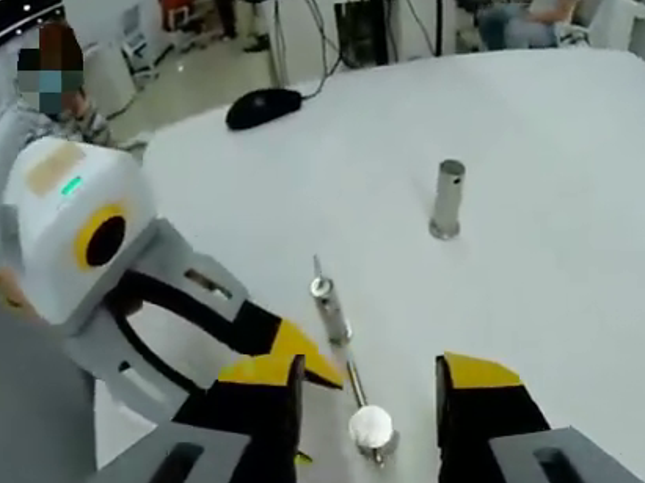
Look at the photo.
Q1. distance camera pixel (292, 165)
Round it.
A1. Around 35 centimeters.

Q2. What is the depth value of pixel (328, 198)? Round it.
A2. Around 31 centimeters.

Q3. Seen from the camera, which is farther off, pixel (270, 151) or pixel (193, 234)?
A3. Pixel (270, 151).

